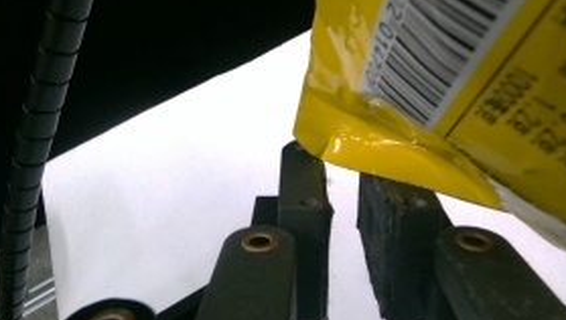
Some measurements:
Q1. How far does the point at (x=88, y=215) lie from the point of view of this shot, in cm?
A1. 33.0 cm

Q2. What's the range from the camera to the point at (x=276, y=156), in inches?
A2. 12.5 in

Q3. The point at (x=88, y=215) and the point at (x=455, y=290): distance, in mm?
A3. 314 mm

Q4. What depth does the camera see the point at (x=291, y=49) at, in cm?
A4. 42.1 cm

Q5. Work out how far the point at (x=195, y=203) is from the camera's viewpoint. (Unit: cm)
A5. 30.7 cm

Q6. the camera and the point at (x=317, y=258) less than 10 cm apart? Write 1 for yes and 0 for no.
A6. 1

